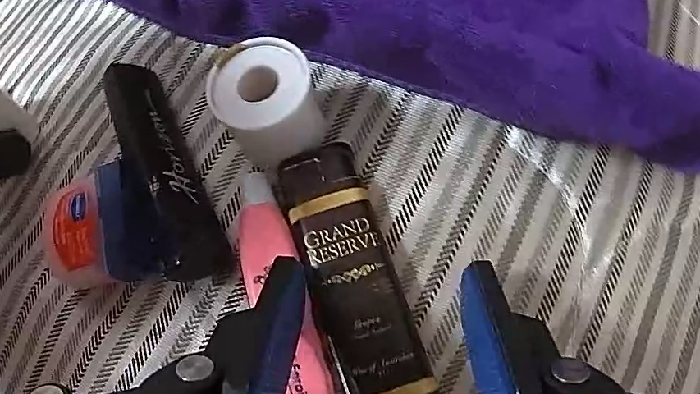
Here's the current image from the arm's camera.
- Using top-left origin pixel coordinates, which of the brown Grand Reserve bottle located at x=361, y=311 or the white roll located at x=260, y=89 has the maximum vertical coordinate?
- the brown Grand Reserve bottle
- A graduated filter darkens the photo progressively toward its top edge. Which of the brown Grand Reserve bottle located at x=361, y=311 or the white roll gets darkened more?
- the white roll
